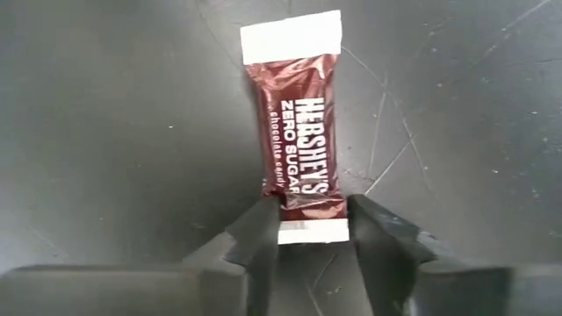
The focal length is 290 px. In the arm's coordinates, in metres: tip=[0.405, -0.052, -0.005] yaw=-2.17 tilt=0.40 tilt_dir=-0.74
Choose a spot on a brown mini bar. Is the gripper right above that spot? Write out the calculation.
Brown mini bar: pixel (299, 132)
Where the gripper would land: (312, 207)
Gap right in the image ≈ -0.006 m
Gap up in the image ≈ 0.027 m
Image right, in the arm's axes = (cos(yaw), sin(yaw)) = (cos(-2.17), sin(-2.17)) = (-0.564, -0.826)
Image up, in the arm's axes = (-sin(yaw), cos(yaw)) = (0.826, -0.564)
Move = gap right × image right + gap up × image up = -0.006 × (-0.564, -0.826) + 0.027 × (0.826, -0.564) = (0.026, -0.010) m
Target = tip + move = (0.405, -0.052) + (0.026, -0.010) = (0.431, -0.062) m
Distance to move = √(0.026² + (-0.010)²) = 0.028 m
Lined up (within 0.02 m)? 0.028 ≥ 0.02, so no
